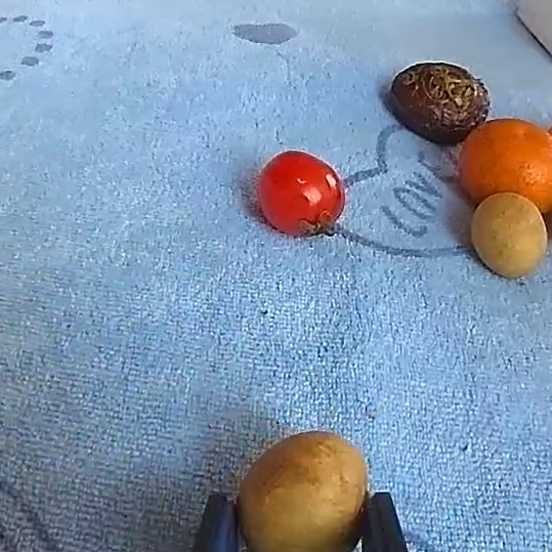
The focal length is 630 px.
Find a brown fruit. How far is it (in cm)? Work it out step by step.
Position in the image: (303, 499)
Edges: (237, 502), (366, 502)
Apparent size = 366 - 237 = 129 px
Actual size ≈ 2.4 cm
Distance = focal length * actual size / apparent size = 630 * 2.4 / 129 = 11.7 cm
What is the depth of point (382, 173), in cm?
22.0
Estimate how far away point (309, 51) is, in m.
0.267
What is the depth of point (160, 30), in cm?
26.3
